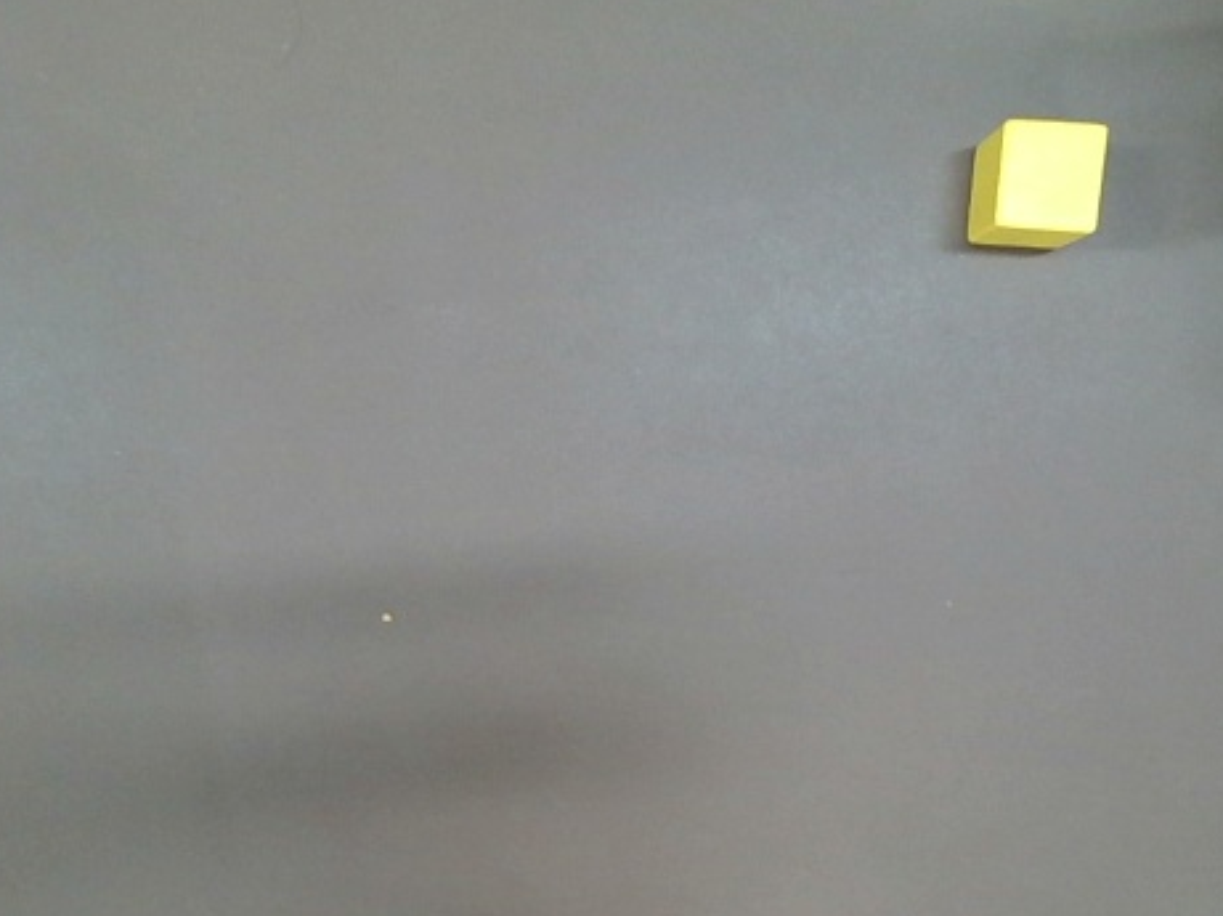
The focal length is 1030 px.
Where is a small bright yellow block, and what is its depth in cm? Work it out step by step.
Pixel: (1033, 168)
Opposite edges: (974, 180), (1101, 187)
Span in the image = √((1101 − 974)² + (187 − 180)²) = 127 px
Physical span ≈ 6.0 cm
Depth = focal length × physical span / span in the image = 1030 × 6.0 / 127 = 48.7 cm
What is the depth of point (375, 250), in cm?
53.7
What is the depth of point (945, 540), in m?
0.558
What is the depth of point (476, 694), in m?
0.577
